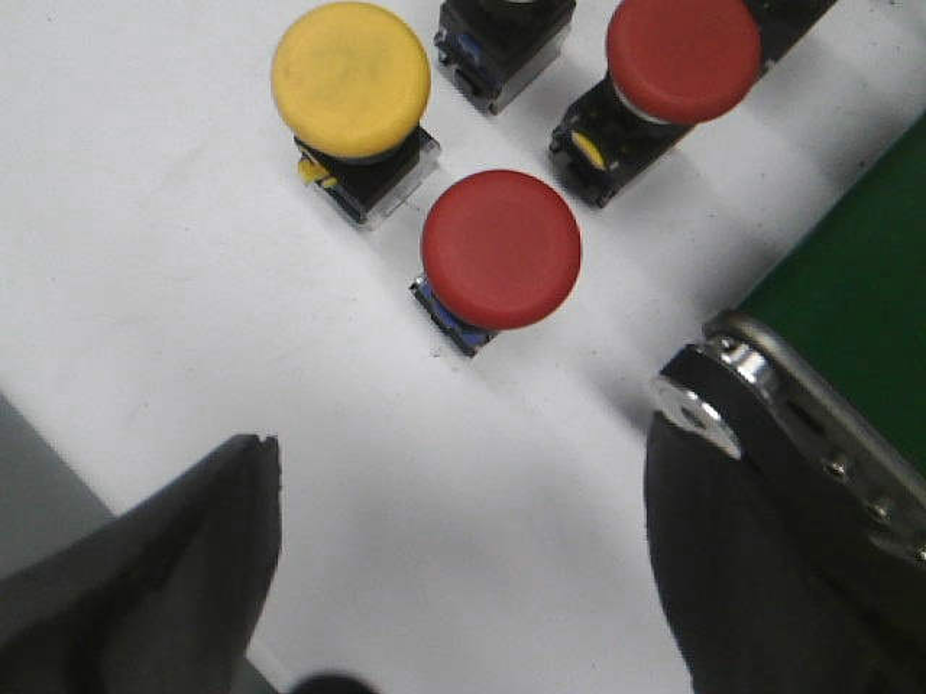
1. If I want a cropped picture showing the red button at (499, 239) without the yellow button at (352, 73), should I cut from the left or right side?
left
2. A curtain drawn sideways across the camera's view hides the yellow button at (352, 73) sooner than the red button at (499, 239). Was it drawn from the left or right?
left
